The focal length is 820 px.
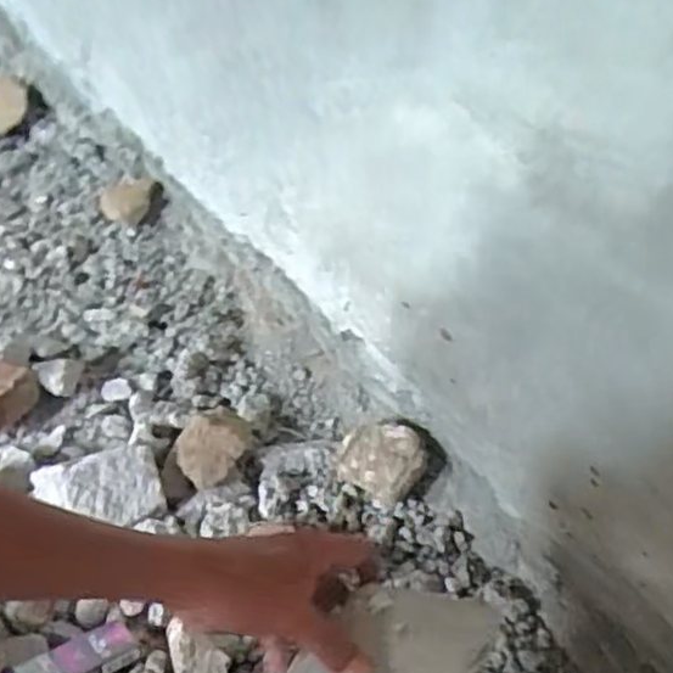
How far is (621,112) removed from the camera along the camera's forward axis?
448mm

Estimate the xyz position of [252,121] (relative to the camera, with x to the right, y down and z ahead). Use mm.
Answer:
(-86, -219, 840)

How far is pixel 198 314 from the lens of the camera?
100.1cm

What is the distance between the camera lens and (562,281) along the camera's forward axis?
53.8 centimetres

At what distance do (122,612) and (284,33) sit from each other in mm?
525

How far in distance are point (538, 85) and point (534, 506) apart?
0.330 metres

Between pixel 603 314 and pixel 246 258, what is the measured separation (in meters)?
0.579

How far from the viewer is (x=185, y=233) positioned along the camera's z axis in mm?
1087

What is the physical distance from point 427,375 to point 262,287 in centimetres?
35.7

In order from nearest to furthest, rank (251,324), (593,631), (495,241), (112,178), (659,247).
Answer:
(659,247) < (495,241) < (593,631) < (251,324) < (112,178)

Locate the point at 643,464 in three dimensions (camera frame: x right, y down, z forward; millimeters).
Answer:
(203, 85, 541)

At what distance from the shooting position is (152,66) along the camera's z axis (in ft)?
3.163

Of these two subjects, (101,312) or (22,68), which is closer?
(101,312)

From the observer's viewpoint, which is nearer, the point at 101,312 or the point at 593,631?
the point at 593,631

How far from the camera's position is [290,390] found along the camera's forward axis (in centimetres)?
90.6

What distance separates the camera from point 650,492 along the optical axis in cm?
54.1

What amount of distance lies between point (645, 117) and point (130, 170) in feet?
2.942

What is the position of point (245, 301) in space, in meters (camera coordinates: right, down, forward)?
(-0.113, -0.044, 1.014)

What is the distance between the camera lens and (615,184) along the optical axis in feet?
1.537

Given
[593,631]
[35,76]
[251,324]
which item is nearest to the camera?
[593,631]

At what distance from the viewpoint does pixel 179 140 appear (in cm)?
99.3

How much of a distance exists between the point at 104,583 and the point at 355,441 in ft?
1.181

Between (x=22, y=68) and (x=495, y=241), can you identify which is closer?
(x=495, y=241)
